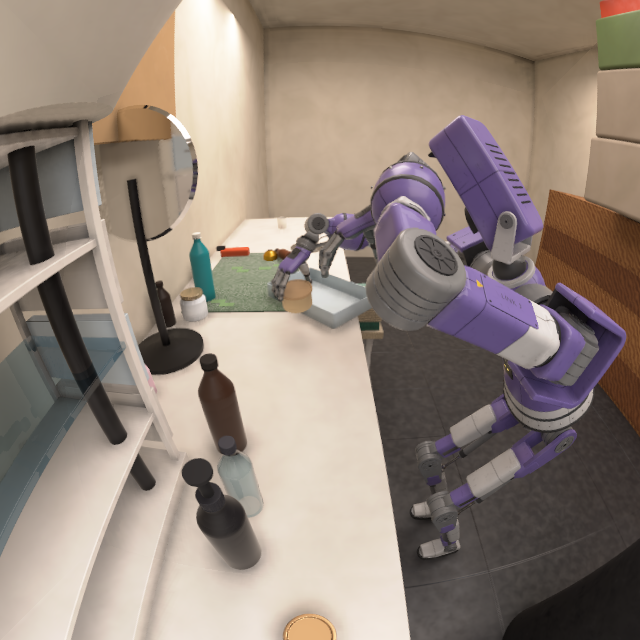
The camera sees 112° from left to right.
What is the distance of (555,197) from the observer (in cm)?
228.6

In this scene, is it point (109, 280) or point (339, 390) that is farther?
point (339, 390)

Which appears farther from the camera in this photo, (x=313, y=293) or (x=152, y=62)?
(x=313, y=293)

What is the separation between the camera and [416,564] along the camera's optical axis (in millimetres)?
1029

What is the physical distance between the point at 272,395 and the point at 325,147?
3389 millimetres

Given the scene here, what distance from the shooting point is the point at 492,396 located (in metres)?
1.869

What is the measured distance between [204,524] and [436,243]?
450 mm

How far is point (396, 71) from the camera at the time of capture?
9.575 feet

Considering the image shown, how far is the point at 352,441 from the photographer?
68.3cm

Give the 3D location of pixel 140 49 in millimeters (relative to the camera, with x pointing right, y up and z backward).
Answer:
(-194, 292, -231)

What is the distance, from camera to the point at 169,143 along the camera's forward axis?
26.17 inches

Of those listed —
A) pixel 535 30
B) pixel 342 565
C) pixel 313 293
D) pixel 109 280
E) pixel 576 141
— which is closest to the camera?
pixel 109 280

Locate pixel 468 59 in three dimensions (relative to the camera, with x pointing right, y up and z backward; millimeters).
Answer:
(1770, 3104, -2759)

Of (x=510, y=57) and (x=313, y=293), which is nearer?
(x=313, y=293)

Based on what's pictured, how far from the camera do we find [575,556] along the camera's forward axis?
0.879 m

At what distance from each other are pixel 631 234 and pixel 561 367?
217.4 centimetres

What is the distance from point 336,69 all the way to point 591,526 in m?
4.431

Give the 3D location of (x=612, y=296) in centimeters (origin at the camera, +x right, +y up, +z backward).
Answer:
(213.4, 17.1, -172.1)

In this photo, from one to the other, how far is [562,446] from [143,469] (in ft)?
3.282

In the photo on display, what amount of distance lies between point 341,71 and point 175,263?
10.327 ft

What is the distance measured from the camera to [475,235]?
27.69 inches

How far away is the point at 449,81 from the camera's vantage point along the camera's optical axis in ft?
9.628

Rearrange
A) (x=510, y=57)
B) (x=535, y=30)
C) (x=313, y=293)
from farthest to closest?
(x=510, y=57), (x=535, y=30), (x=313, y=293)
